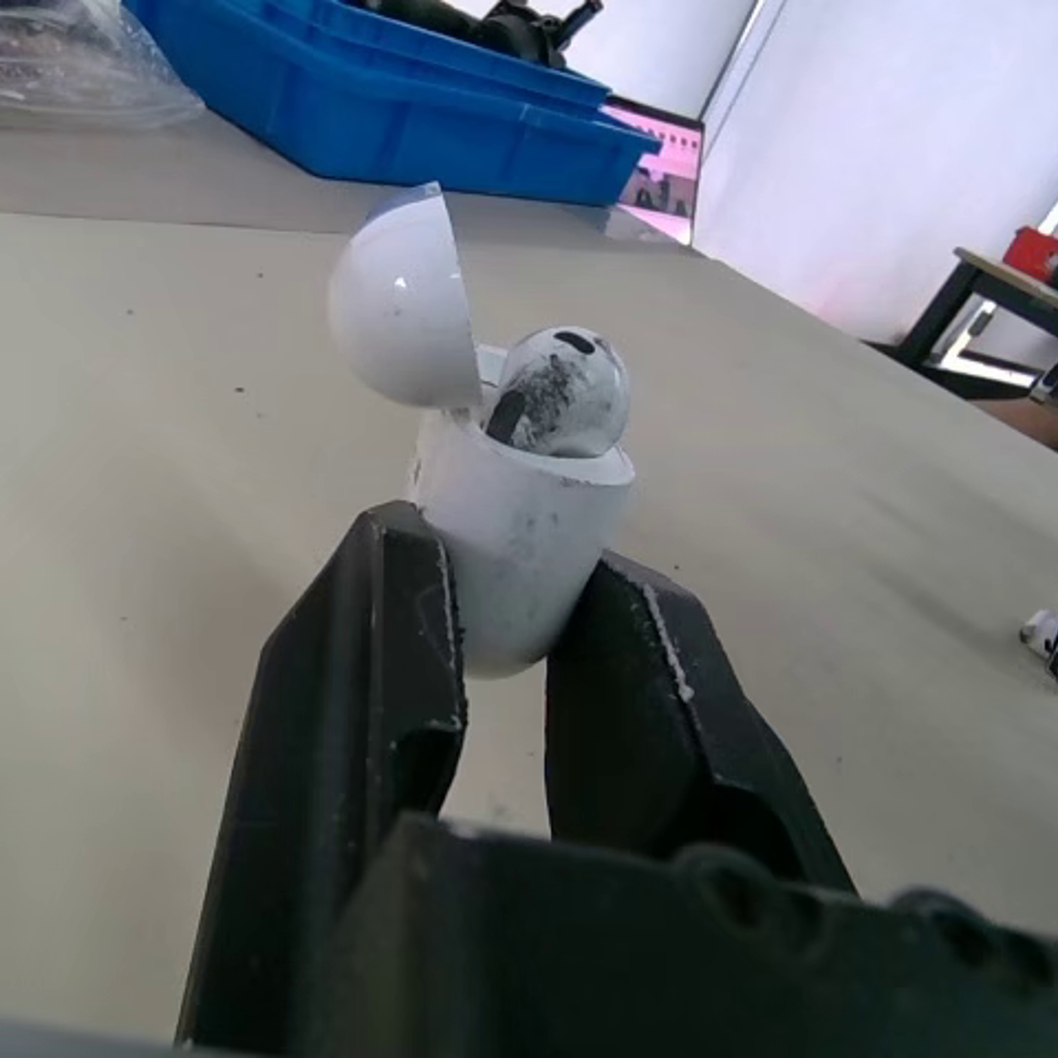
Physically, the lid seen at 402,325 is about two centimetres in length.
